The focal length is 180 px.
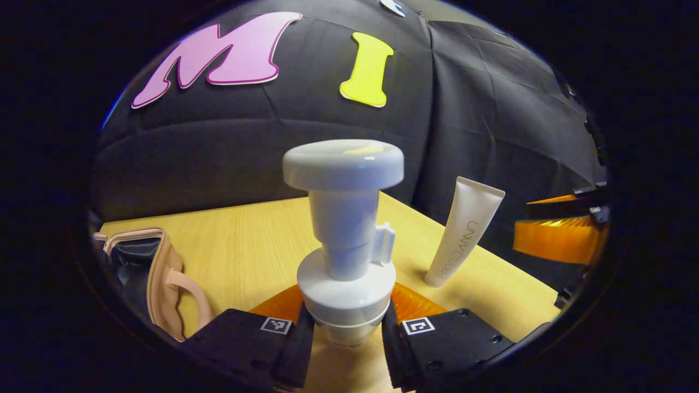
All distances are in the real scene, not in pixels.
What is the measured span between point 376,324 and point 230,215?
1.230 feet

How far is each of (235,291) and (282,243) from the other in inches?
5.19

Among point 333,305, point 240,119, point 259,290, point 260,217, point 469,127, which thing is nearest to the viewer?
point 333,305

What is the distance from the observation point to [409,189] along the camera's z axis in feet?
2.105

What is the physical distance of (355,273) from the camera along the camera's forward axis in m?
0.076

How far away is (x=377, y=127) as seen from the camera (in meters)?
0.443

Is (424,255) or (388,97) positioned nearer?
(424,255)

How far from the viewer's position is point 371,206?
64 millimetres

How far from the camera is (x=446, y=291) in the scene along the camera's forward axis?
0.201 metres

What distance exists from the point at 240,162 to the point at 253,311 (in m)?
0.325

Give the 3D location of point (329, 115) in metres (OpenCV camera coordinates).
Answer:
(-0.055, -0.217, 0.355)

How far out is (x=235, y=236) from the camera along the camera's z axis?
0.882ft

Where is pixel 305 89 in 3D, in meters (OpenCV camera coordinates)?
(-0.102, -0.269, 0.298)

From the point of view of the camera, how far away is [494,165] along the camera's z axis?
1.637ft

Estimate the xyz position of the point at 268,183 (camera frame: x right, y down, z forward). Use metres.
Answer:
(-0.186, -0.043, 0.357)

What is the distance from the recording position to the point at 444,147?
0.577 metres

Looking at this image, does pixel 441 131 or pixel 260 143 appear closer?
pixel 260 143

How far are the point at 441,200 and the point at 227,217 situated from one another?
27.39 inches

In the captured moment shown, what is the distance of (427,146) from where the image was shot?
0.609m

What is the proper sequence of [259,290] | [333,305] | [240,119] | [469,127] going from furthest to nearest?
[469,127] → [240,119] → [259,290] → [333,305]

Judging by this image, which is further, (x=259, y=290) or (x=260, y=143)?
(x=260, y=143)

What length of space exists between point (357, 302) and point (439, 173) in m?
0.655

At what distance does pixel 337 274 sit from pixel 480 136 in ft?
2.380
